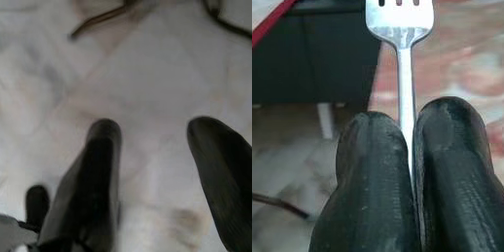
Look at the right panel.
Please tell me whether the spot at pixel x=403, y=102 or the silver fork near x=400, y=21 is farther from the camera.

My answer is the silver fork near x=400, y=21.

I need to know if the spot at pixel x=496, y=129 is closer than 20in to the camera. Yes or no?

Yes.

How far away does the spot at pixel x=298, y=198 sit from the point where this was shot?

That's 1343mm.

